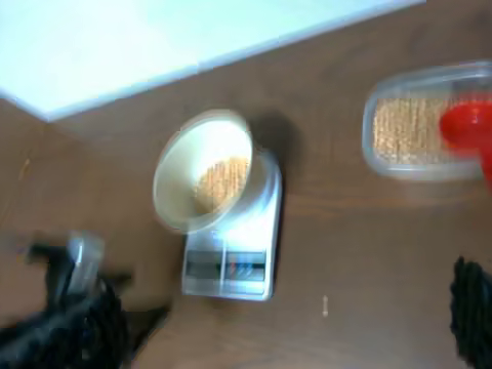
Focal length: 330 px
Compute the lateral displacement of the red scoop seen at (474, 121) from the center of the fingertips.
8.4 in to the right, roughly.
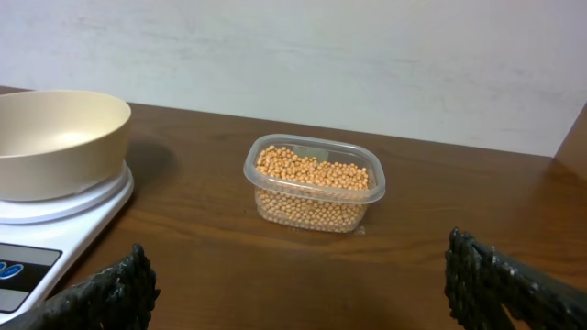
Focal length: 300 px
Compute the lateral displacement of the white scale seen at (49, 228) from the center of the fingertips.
9.1 in to the left, roughly.
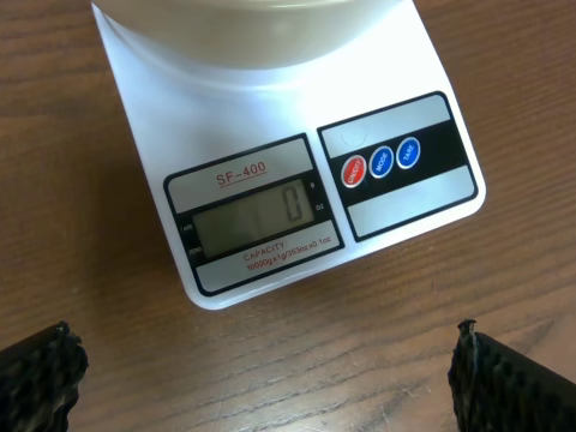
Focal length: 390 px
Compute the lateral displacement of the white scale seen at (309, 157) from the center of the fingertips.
0.7 in to the right, roughly.
